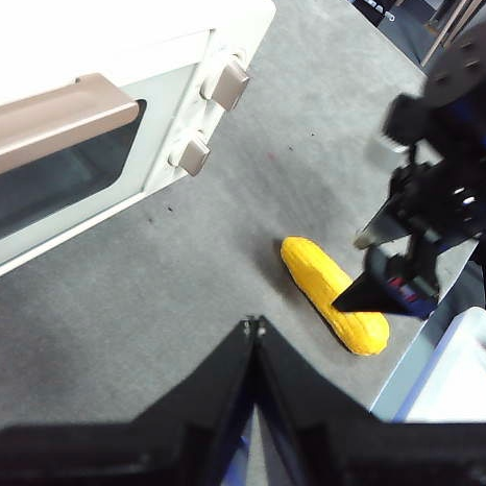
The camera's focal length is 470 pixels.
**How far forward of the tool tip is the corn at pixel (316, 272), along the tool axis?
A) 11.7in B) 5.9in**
A)

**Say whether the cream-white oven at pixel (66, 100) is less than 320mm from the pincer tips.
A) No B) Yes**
B)

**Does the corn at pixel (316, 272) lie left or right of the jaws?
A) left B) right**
B)

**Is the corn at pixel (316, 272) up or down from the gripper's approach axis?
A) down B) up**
A)

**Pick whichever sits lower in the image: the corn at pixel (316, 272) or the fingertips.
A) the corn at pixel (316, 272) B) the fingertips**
B)

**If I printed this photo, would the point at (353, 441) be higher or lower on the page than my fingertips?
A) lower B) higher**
A)

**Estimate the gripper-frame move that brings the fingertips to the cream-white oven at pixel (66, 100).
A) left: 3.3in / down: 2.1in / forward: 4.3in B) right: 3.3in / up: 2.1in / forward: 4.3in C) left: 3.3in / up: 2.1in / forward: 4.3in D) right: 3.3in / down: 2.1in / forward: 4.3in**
C)

